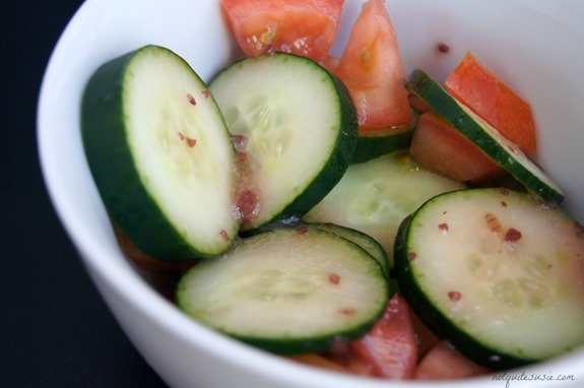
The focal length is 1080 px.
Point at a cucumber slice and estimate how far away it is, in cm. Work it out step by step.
Position in the image: (160, 155)
Endpoints: (124, 56), (197, 255)
Span in the image = sqrt((197 - 124)**2 + (255 - 56)**2) = 212 px
Actual span ~ 4.2 cm
Distance from the camera = focal length * actual span / span in the image = 1080 * 4.2 / 212 = 21.4 cm
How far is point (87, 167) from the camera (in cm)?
20.7
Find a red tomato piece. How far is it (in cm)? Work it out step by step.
Position in the image: (493, 102)
Endpoints: (456, 67), (536, 143)
Span in the image = sqrt((536 - 456)**2 + (143 - 67)**2) = 110 px
Actual span ~ 2.7 cm
Distance from the camera = focal length * actual span / span in the image = 1080 * 2.7 / 110 = 26.5 cm
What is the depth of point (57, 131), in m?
0.202
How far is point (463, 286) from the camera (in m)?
0.216
